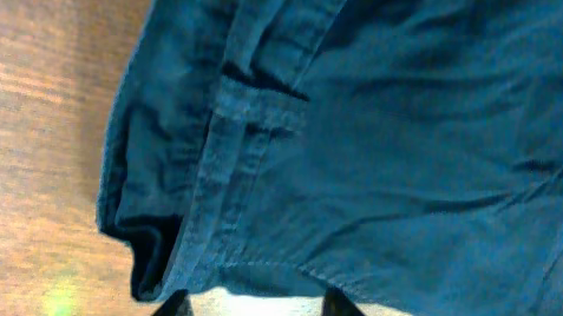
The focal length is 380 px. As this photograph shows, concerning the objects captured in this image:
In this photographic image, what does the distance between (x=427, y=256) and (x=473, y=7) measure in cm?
13.7

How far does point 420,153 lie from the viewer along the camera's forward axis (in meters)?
0.184

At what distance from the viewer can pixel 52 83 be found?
0.118 meters

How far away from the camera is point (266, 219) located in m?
0.171

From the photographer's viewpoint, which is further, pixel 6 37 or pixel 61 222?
pixel 61 222

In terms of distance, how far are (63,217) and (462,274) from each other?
233 millimetres

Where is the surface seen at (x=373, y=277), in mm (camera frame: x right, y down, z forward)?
(53, 70, 222)

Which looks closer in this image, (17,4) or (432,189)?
(17,4)

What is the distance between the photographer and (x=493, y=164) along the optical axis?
207 mm

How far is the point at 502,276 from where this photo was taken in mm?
267

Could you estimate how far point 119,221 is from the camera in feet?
0.473

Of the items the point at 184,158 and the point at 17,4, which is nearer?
the point at 17,4

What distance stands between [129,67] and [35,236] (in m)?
0.077

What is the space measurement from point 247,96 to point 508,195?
0.171m

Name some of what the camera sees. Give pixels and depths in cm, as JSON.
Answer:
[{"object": "shorts", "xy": [414, 137], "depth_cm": 17.9}]

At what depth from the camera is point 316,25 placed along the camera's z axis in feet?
0.451

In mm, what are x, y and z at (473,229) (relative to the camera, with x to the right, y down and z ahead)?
(113, 42, 229)

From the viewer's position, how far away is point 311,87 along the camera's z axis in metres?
0.151
